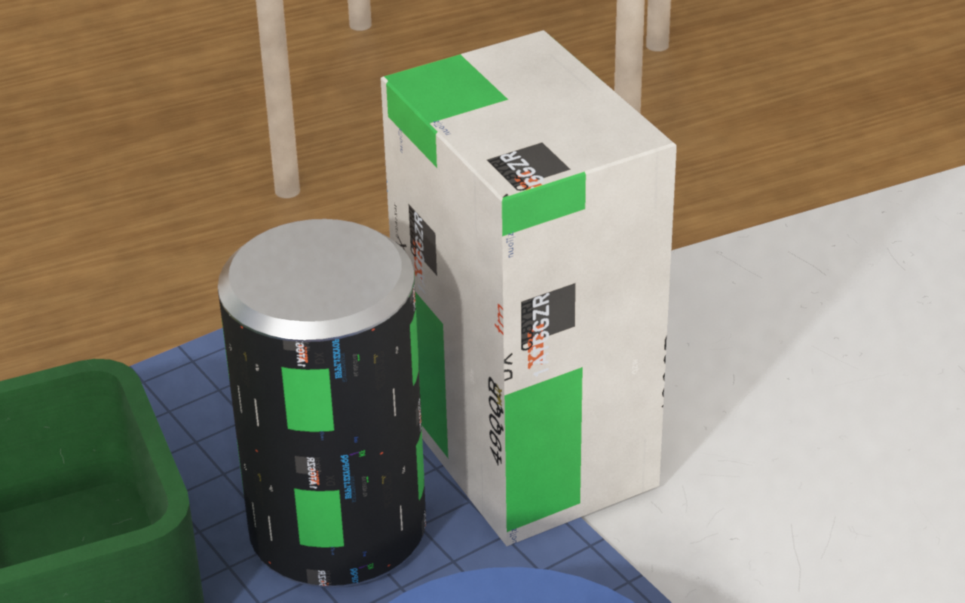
Input: What distance separates the can at (326, 399) from the camera? Answer in a sentence.
Output: I'd estimate 64.6 cm.
Input: What's the z-distance of the box at (533, 277) from the camera? Answer in a sentence.
Output: Its depth is about 65.1 cm.
Input: Camera distance of point (781, 441)? Answer in a sentence.
Output: That's 76.7 cm.
Input: When you look at this picture and think about how far things are from the camera, which would you say is nearer, point (501, 124) or point (191, 408)? Answer in a sentence.
Output: The nearer one is point (501, 124).
Input: What's the distance to point (98, 466) from the camera position? Answer in a sentence.
Output: That's 74.1 cm.
Input: Camera distance of point (114, 188)? Tell me briefly.
Output: Roughly 220.7 cm.
Input: depth of point (879, 598)
Answer in a sentence.
Output: Point (879, 598) sits about 69.9 cm away.
